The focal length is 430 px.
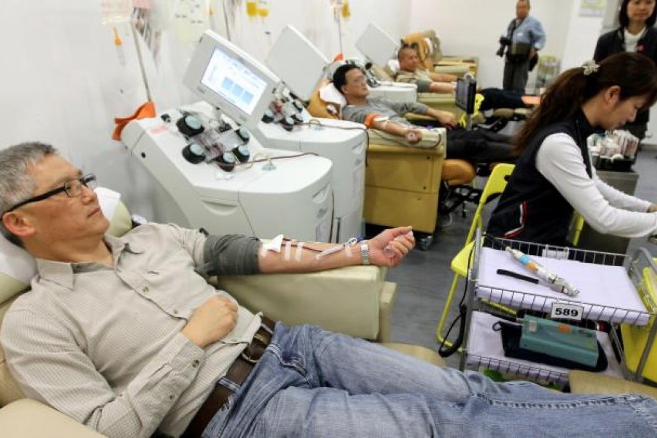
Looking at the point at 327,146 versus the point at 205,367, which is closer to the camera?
the point at 205,367

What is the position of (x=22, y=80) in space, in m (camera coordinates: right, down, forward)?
(-0.95, -0.43, 1.32)

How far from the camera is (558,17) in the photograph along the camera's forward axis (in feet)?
20.3

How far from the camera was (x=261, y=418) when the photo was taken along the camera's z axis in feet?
3.11

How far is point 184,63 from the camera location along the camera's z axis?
2062mm

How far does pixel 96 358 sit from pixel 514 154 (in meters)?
1.61

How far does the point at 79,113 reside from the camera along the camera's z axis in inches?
60.7

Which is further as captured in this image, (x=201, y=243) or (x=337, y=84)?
(x=337, y=84)

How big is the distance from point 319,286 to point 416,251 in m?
1.61

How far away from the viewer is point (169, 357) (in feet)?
3.09

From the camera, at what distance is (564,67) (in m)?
5.74

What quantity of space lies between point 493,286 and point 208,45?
4.06ft

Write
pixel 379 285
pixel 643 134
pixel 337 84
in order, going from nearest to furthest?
pixel 379 285 < pixel 337 84 < pixel 643 134

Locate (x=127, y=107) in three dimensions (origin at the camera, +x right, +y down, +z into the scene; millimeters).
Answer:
(-837, -466, 1775)

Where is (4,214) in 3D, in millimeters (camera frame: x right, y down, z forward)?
(-728, -9, 957)

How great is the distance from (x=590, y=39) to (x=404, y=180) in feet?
14.7

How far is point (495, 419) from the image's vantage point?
92 cm

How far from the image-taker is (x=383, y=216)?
273cm

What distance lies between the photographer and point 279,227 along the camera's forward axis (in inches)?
59.6

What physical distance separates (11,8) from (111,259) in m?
0.83

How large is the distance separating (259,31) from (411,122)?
1.37 m

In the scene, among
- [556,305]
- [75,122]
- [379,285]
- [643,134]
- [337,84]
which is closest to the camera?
[556,305]

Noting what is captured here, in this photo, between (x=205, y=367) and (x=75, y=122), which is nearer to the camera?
(x=205, y=367)
